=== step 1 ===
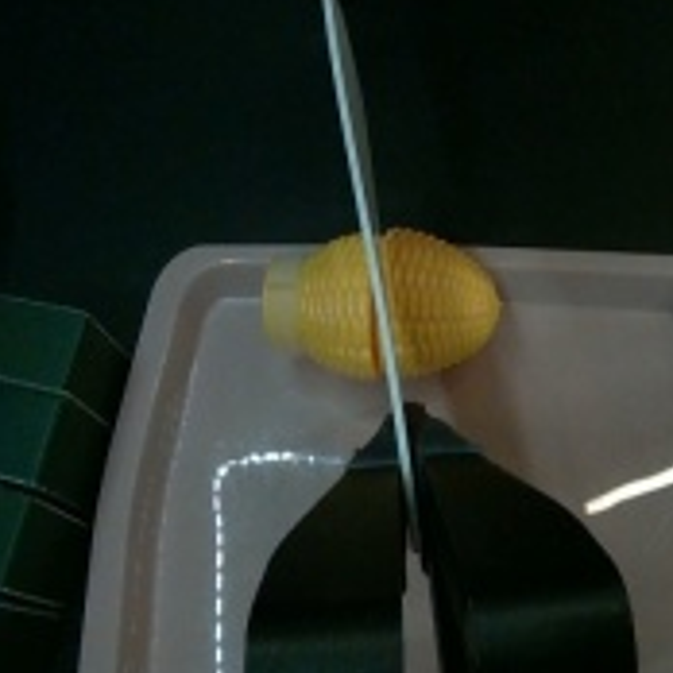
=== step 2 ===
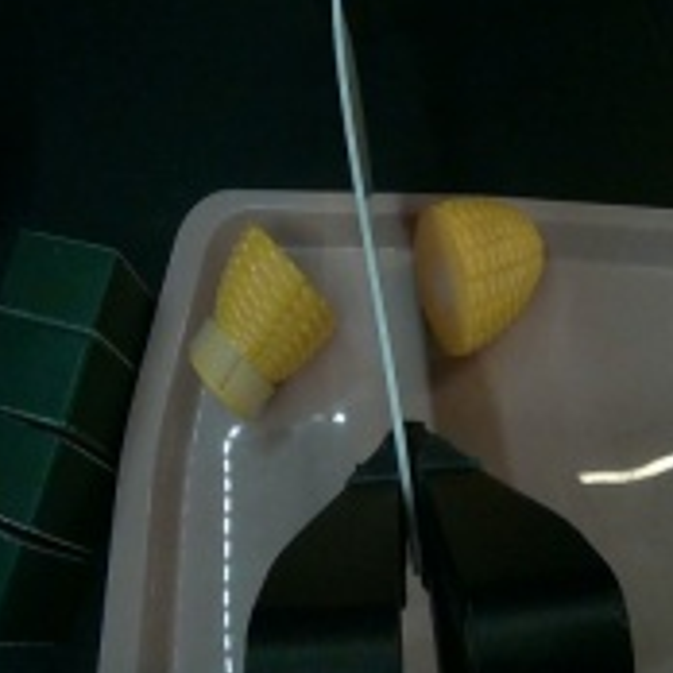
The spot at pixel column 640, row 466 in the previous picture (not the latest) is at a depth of 199 mm.
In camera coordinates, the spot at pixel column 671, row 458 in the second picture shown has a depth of 190 mm.
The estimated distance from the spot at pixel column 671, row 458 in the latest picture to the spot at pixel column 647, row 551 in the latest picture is 25 mm.
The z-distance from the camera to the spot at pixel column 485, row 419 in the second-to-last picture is 212 mm.
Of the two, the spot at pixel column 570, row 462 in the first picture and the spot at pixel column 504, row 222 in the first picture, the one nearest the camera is the spot at pixel column 570, row 462 in the first picture.
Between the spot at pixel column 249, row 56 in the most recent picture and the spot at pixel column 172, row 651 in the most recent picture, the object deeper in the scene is the spot at pixel column 249, row 56 in the most recent picture.
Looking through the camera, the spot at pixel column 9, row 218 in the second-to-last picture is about 271 mm away.
